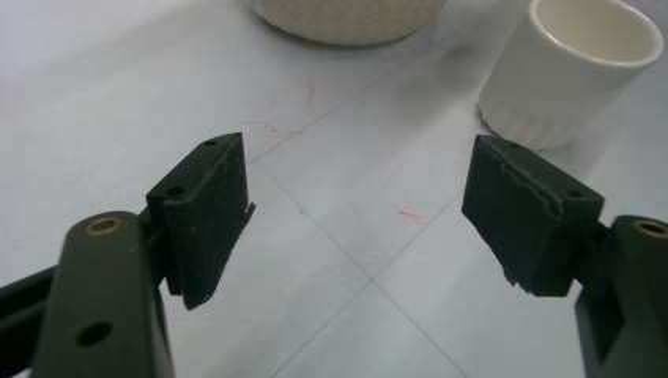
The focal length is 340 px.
camera depth of point (567, 314) ... 16.1 cm
point (378, 248) range from camera ... 17.3 cm
point (519, 35) observed depth ... 17.4 cm
point (523, 38) z distance from camera ... 17.0 cm
point (596, 257) depth value ... 7.0 cm
z offset point (642, 196) from point (222, 329) ... 5.2 cm
est. distance point (642, 196) to point (519, 35) ... 12.3 cm
